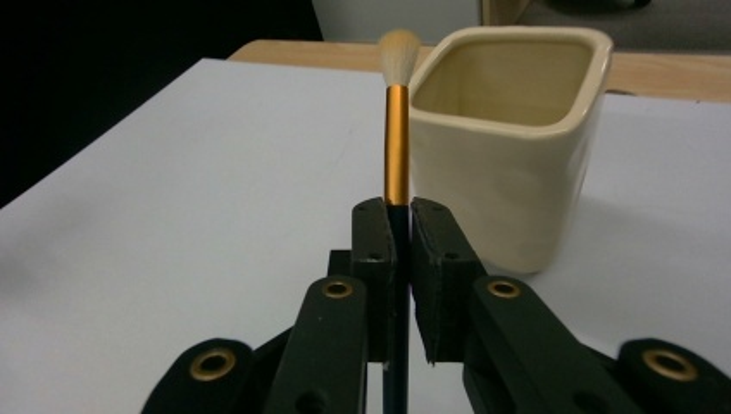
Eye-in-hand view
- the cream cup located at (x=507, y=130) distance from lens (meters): 0.142
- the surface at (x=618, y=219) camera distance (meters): 0.223
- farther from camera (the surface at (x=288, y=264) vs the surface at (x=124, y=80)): surface at (x=124, y=80)
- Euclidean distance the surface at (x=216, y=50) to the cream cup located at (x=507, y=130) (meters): 1.538
